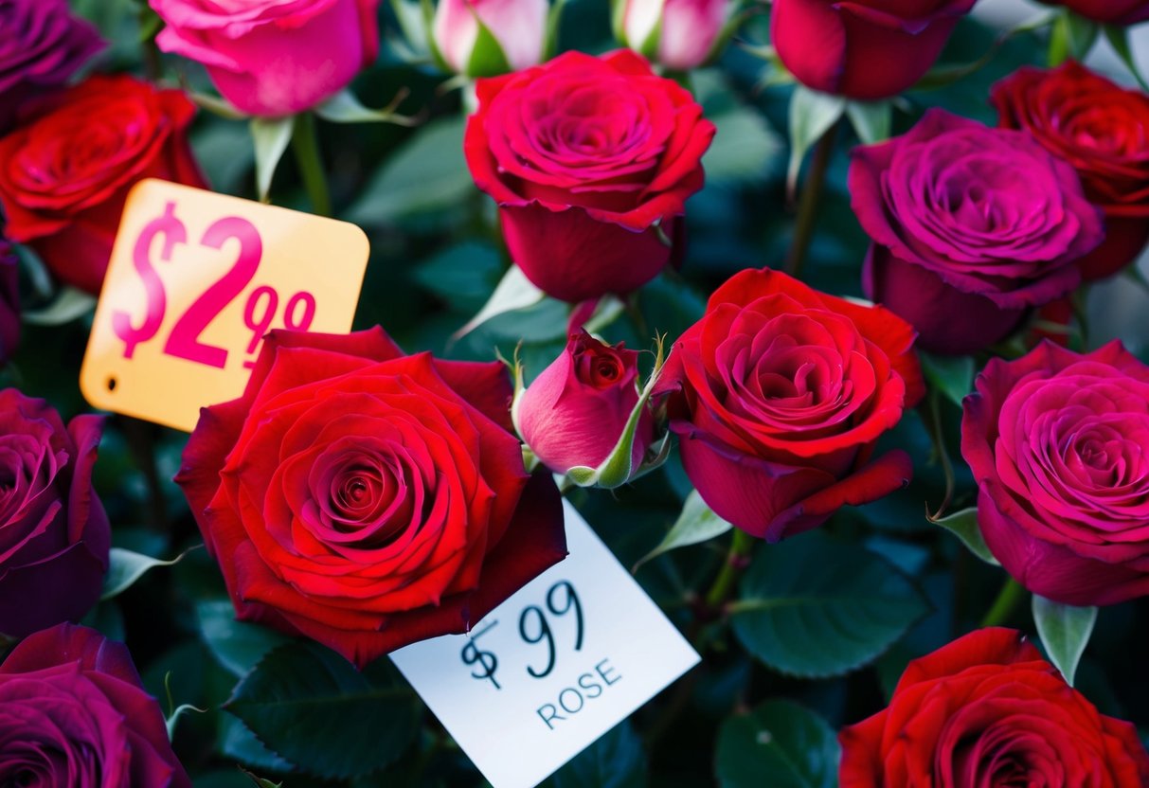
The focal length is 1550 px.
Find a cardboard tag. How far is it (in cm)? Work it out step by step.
Position in the image: (210, 296)
Edges: (81, 370), (346, 223)
Apparent span = sqrt((346 - 81)^2 + (370 - 223)^2) = 303 px
Real span ≈ 8.4 cm
Depth = focal length * real span / apparent span = 1550 * 8.4 / 303 = 43.0 cm
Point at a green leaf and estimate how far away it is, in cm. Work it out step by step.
Position in the image: (823, 606)
Edges: (731, 609), (926, 604)
Apparent span = sqrt((926 - 731)^2 + (609 - 604)^2) = 195 px
Real span ≈ 5.5 cm
Depth = focal length * real span / apparent span = 1550 * 5.5 / 195 = 43.7 cm
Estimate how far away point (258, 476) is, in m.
0.353
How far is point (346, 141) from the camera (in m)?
0.655
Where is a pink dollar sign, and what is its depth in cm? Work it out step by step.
Position in the image: (150, 279)
Edges: (128, 357), (171, 203)
Apparent span = sqrt((171 - 128)^2 + (357 - 203)^2) = 160 px
Real span ≈ 4.5 cm
Depth = focal length * real span / apparent span = 1550 * 4.5 / 160 = 43.6 cm
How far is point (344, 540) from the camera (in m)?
0.348
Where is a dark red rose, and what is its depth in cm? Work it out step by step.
Position in the image: (368, 492)
Edges: (187, 452), (562, 538)
Apparent span = sqrt((562 - 187)^2 + (538 - 452)^2) = 385 px
Real span ≈ 8.8 cm
Depth = focal length * real span / apparent span = 1550 * 8.8 / 385 = 35.4 cm
